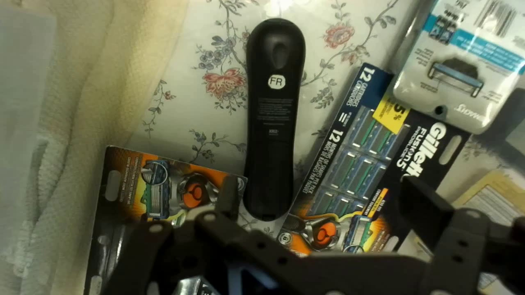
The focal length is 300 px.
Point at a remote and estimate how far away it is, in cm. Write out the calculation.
Pixel: (274, 119)
Opposite edges: (271, 221), (276, 18)
Size in the image = √((276 - 271)² + (221 - 18)²) = 203 px
Physical size ≈ 19.2 cm
Distance from the camera = focal length × physical size / size in the image = 300 × 19.2 / 203 = 28.4 cm
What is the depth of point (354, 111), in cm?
27.4
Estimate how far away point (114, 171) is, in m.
0.28
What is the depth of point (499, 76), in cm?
25.1
